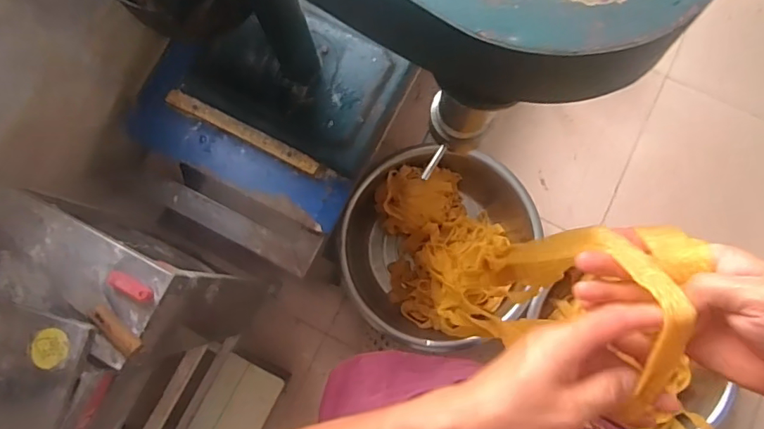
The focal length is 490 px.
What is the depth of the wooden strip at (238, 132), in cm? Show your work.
Edges: (168, 94), (323, 172)
Actual size ≈ 34.4 cm
Size in pixels = √((323 - 168)² + (172 - 94)²) = 174 px
Distance from the camera = focal length · actual size / size in pixels = 490 · 34.4 / 174 = 96.9 cm
